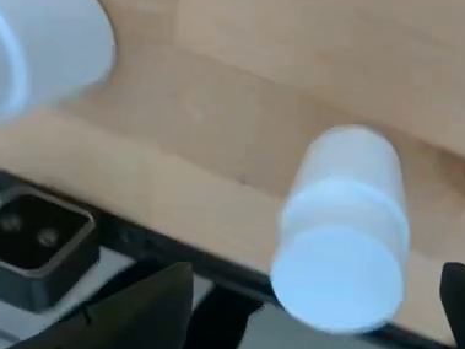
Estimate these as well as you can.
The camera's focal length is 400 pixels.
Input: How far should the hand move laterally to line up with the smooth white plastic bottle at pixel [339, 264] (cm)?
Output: Right by 0.6 cm.
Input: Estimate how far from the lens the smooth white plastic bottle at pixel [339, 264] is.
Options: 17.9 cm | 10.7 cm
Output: 10.7 cm
